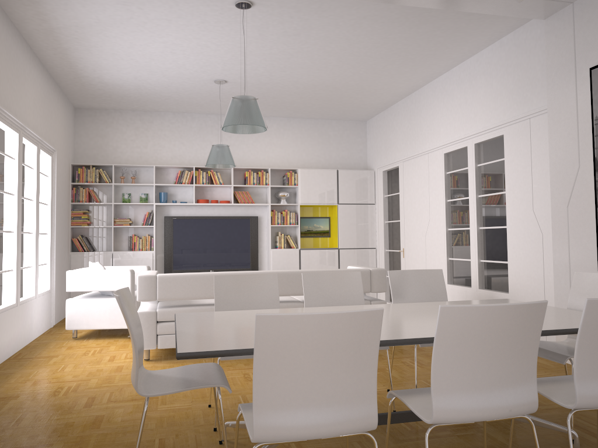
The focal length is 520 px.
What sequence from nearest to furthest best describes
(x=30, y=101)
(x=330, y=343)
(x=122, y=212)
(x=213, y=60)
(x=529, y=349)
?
(x=330, y=343) → (x=529, y=349) → (x=30, y=101) → (x=213, y=60) → (x=122, y=212)

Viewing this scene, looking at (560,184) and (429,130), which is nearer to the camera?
(560,184)

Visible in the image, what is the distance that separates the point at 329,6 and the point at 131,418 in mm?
4088

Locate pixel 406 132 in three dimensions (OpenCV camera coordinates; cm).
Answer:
(177, -132, 849)

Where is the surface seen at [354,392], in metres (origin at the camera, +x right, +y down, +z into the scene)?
(0.21, 0.66, 1.92)

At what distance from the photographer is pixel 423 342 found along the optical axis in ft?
7.80

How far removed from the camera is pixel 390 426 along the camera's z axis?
326cm

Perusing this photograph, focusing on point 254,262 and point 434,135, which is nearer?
point 434,135

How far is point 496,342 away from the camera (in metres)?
2.02

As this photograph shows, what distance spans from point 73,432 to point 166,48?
177 inches

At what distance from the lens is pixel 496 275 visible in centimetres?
621

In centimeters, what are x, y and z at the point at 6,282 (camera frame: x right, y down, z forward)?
(-305, 72, 539)

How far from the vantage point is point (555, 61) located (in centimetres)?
497

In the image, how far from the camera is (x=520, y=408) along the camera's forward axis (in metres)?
2.07

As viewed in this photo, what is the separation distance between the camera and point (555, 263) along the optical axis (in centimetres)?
497

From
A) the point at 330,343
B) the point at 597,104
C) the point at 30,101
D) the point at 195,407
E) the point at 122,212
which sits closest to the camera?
the point at 330,343

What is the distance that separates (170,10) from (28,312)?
3807 mm

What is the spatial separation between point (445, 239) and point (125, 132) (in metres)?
5.74

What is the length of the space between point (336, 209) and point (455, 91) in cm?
340

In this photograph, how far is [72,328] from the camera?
6210 millimetres

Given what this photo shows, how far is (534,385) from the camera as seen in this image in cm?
212

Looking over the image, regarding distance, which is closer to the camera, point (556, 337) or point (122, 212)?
point (556, 337)

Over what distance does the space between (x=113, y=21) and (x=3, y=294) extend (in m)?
3.05
